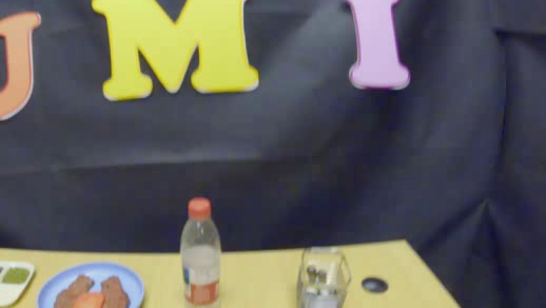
What depth does the camera see the bottle @ [199, 258] at? Round it.
=> About 47 cm from the camera.
Who's farther from the camera here, pixel [330, 124] or the blue plate @ [90, 299]?
=> Pixel [330, 124] is more distant.
What is the distance between the camera and pixel [427, 12]? Round it.
=> About 76 cm.
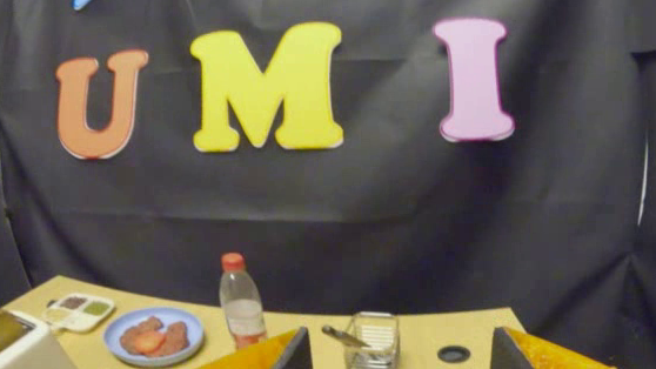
What depth does the camera see pixel [583, 340] at? Round it.
=> About 73 cm from the camera.
Who's farther from the camera here, pixel [192, 268] or pixel [486, 108]?
=> Pixel [192, 268] is more distant.
What is the distance between the camera and pixel [201, 98]? Round it.
=> About 84 cm.
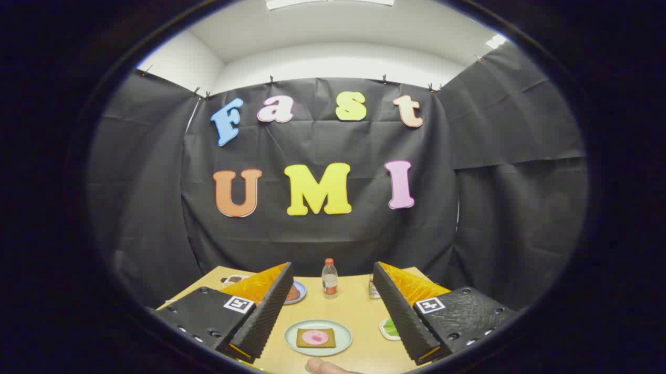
What depth does the camera see the table @ [358, 306] at? Round it.
=> About 48 cm from the camera.
What is the distance between the camera and pixel [470, 239]? Round it.
=> About 70 cm.
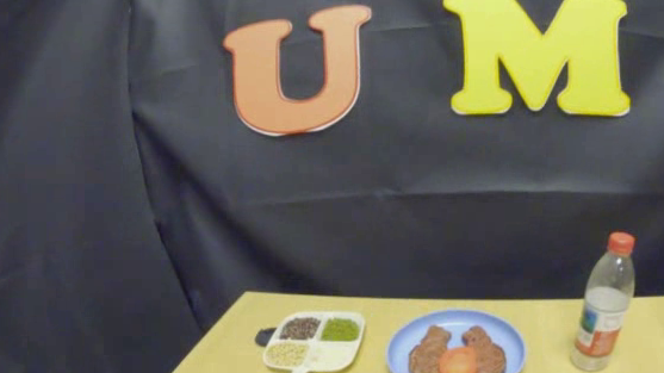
What depth does the camera see pixel [253, 212] at? Round it.
=> About 84 cm from the camera.
What is the distance between the camera and pixel [358, 25]? Round it.
=> About 73 cm.
